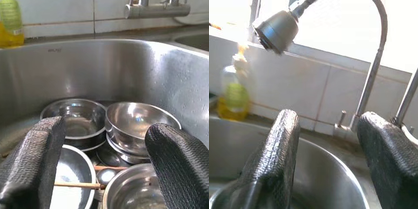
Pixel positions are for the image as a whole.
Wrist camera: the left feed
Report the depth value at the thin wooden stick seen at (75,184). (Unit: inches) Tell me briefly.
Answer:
Its depth is about 12.6 inches.
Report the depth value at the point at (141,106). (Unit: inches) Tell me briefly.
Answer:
Its depth is about 19.1 inches.
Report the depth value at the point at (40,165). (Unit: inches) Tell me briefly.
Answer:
Its depth is about 2.5 inches.
